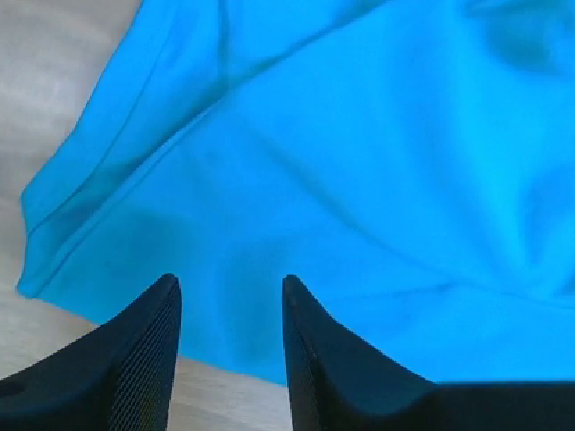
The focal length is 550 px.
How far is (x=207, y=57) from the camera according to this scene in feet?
0.646

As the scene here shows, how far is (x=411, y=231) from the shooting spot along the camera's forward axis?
0.225m

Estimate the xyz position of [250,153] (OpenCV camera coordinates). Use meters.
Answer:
(-0.014, -0.023, 0.205)

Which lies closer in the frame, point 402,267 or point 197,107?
point 197,107

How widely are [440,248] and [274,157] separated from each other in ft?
0.262

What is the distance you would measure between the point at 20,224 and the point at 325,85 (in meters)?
0.124

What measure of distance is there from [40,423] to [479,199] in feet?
0.685

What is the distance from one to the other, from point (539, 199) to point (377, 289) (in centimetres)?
8.2

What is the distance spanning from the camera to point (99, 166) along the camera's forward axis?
0.627 ft

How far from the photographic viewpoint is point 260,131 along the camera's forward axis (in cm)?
20.5

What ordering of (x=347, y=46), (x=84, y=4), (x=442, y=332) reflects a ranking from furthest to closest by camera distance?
(x=442, y=332), (x=347, y=46), (x=84, y=4)

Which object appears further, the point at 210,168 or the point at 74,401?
the point at 210,168

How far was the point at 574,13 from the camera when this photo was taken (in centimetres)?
23.1

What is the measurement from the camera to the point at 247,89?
0.202 meters

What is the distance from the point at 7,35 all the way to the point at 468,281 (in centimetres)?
20.2

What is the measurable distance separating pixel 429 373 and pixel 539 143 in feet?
0.352

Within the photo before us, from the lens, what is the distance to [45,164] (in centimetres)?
18.7

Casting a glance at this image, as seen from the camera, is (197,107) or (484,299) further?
(484,299)

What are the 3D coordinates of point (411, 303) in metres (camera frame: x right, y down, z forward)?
(0.051, 0.036, 0.228)

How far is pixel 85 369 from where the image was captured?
8.3 cm

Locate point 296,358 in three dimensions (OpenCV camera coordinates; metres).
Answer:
(0.002, 0.030, 0.114)

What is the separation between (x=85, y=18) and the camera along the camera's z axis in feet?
0.610

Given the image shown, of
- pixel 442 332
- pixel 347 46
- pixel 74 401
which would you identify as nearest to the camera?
pixel 74 401
